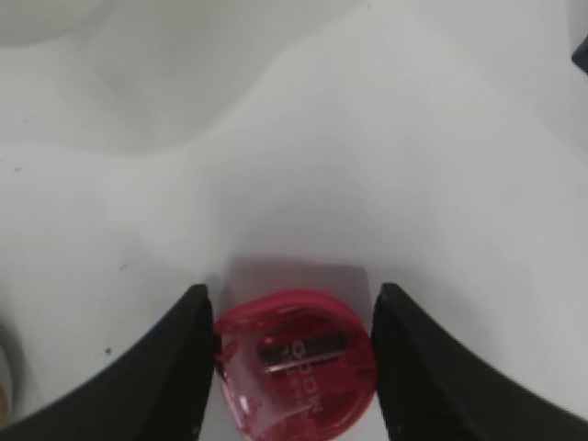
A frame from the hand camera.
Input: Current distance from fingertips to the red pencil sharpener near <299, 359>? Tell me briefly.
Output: The red pencil sharpener near <299, 359> is 0.018 m away.
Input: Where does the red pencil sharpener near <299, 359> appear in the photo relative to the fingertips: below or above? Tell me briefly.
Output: The red pencil sharpener near <299, 359> appears below the fingertips in the photo.
